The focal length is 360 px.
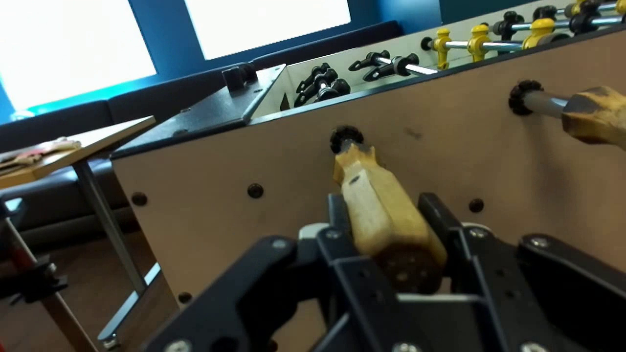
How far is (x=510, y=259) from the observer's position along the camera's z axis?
0.357ft

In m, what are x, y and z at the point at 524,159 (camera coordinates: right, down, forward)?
(0.179, -0.015, 0.308)

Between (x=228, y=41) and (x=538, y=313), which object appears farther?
(x=228, y=41)

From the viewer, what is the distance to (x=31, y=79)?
3410mm

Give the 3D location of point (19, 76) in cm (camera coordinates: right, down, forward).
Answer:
(-279.6, -95.2, 339.3)

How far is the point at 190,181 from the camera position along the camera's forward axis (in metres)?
0.311

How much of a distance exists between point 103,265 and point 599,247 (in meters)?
2.729

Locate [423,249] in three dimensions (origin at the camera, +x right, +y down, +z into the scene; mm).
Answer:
(37, 25, 124)

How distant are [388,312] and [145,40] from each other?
3.869m

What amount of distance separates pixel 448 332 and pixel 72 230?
290.2cm

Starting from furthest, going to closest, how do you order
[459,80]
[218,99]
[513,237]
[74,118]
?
[74,118]
[218,99]
[513,237]
[459,80]

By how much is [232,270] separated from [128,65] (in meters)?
3.910

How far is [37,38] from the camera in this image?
328.7cm

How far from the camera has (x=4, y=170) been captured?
3.333 ft

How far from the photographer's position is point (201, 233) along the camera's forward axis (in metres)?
0.331

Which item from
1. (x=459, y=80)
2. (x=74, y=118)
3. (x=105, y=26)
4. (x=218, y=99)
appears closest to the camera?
(x=459, y=80)

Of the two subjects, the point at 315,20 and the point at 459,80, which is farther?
the point at 315,20

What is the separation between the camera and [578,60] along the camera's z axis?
282 mm

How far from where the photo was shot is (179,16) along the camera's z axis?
3324 mm

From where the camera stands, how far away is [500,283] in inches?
3.70

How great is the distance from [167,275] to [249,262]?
278 mm

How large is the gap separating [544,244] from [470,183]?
205 millimetres

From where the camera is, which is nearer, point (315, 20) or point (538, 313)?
point (538, 313)
